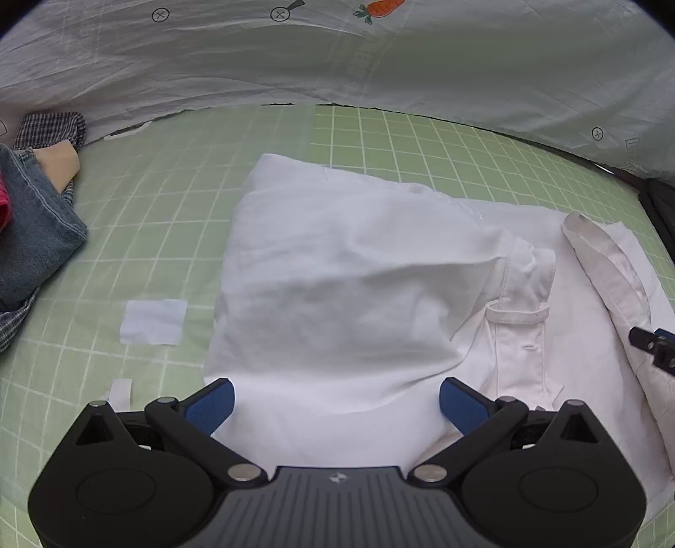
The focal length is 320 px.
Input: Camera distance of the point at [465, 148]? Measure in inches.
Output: 15.1
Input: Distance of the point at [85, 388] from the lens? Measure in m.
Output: 0.183
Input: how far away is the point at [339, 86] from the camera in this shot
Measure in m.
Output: 0.406
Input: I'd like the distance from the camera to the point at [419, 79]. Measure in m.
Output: 0.382
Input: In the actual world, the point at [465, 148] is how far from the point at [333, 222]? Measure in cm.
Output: 34.1
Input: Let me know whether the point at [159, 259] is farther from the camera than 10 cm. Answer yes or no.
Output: Yes.
